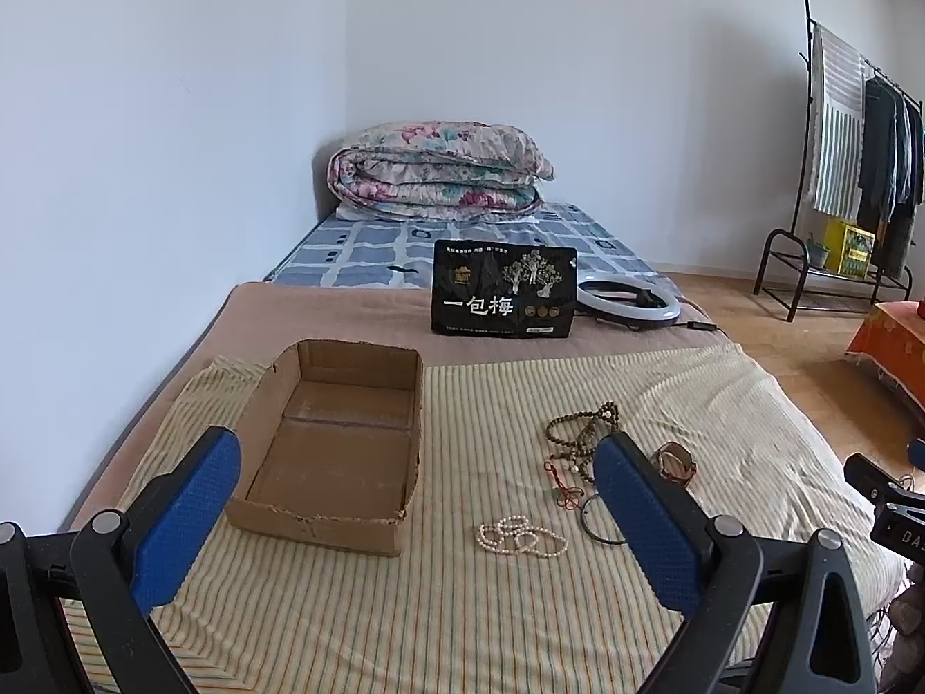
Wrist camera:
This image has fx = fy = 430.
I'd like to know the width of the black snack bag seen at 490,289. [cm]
That'd be about 14.7cm.
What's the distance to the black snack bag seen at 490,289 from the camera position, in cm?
Maybe 66.5cm.
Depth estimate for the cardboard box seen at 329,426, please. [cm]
Its depth is about 47.2cm.
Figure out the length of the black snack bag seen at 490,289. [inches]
Approximately 9.2in.
